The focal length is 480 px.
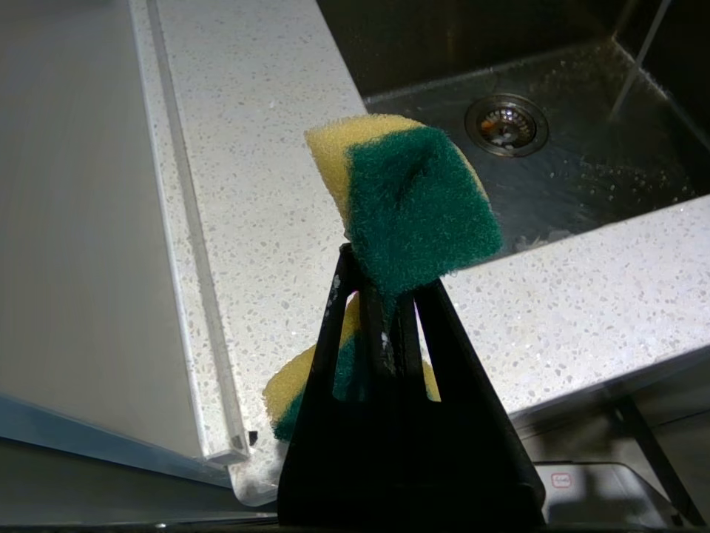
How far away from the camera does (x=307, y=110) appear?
409mm

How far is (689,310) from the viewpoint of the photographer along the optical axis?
1.060 feet

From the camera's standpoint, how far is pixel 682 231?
14.10 inches

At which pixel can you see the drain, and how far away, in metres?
(506, 123), 0.692 metres

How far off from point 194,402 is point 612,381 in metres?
0.25

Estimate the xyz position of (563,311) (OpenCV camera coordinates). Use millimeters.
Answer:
(139, 30, 322)

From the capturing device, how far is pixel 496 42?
27.29 inches

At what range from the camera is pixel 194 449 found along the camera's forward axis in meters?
0.23

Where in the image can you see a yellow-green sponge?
(408, 200)

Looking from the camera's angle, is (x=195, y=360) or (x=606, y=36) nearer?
(x=195, y=360)

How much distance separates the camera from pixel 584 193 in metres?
0.64

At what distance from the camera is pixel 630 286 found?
33.3 centimetres

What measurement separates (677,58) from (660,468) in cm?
78.4

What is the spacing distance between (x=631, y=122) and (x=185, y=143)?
612 mm

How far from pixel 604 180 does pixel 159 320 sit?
0.60 m

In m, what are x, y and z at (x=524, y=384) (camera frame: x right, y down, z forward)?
(0.104, 0.072, 0.296)

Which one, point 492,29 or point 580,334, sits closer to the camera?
point 580,334

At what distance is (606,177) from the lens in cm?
64.6

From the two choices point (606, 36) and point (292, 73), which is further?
point (606, 36)
